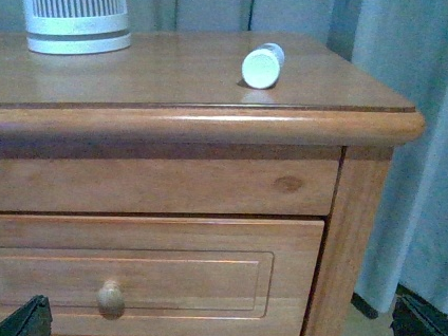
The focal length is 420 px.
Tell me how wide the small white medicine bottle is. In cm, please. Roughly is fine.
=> 3 cm
